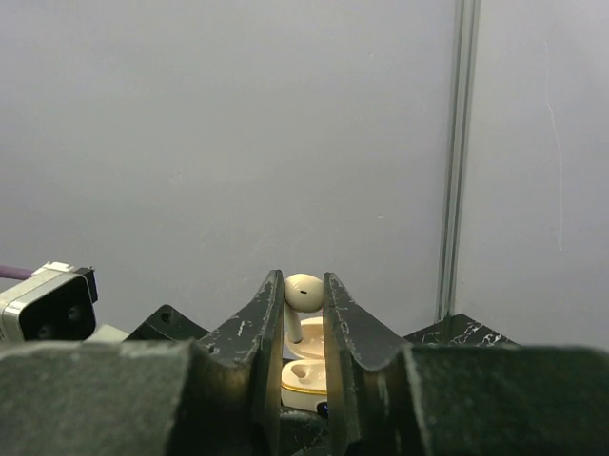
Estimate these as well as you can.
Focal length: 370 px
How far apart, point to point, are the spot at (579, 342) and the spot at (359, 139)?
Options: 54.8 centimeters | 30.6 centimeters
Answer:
54.8 centimeters
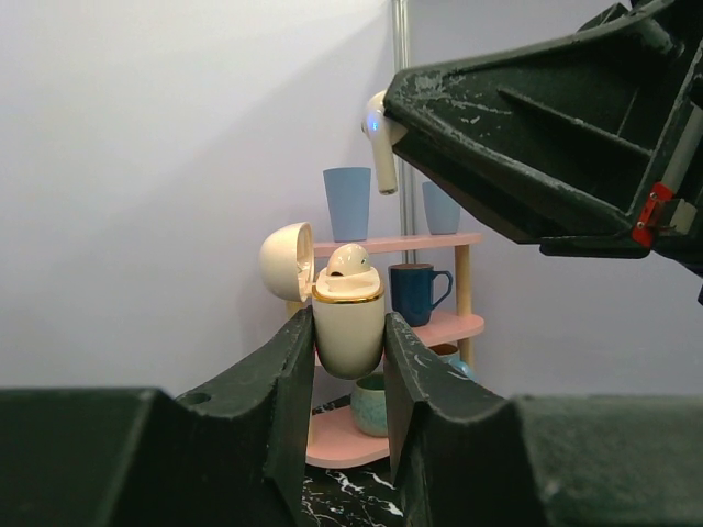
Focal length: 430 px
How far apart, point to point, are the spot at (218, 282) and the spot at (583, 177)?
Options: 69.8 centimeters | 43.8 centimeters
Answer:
69.8 centimeters
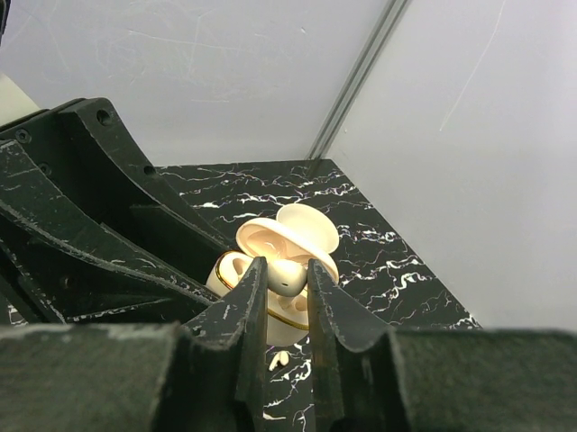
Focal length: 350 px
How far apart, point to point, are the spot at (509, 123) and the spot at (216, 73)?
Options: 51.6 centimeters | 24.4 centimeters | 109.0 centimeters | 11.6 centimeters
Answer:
51.6 centimeters
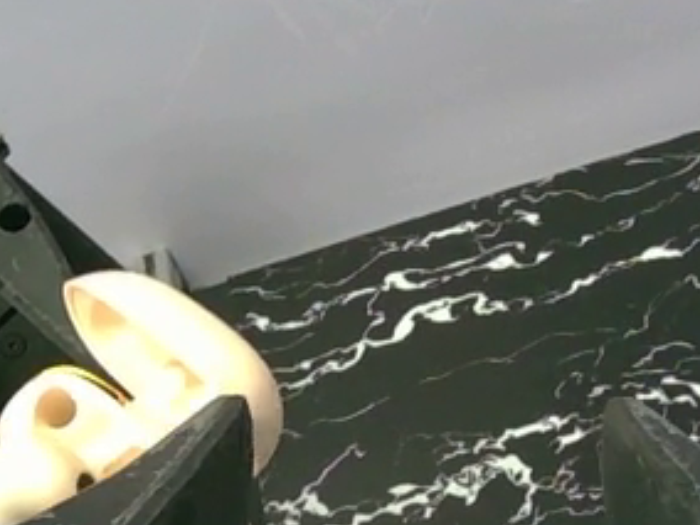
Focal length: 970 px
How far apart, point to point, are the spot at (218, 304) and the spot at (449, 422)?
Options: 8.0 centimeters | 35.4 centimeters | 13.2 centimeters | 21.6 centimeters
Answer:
21.6 centimeters
